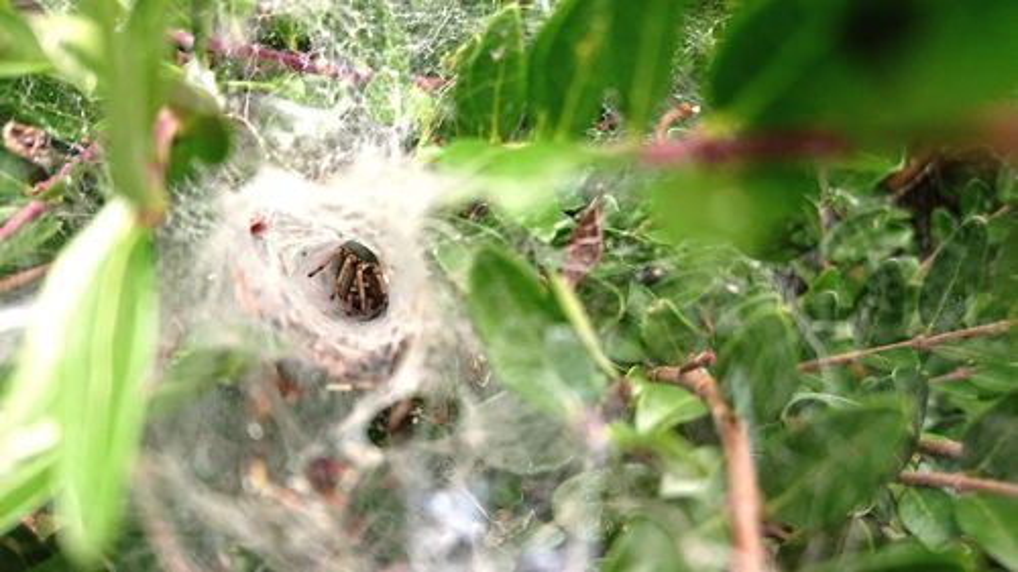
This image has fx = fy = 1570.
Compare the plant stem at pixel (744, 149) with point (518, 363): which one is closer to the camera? It looks like the plant stem at pixel (744, 149) is nearer.
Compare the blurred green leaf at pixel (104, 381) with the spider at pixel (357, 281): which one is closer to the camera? It looks like the blurred green leaf is nearer.
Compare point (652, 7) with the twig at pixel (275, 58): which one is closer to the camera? It looks like point (652, 7) is nearer.
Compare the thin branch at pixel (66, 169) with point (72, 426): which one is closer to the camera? It looks like point (72, 426) is nearer.
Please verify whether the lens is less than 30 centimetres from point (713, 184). Yes.
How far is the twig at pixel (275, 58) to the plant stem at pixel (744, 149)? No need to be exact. It's about 0.15 metres.
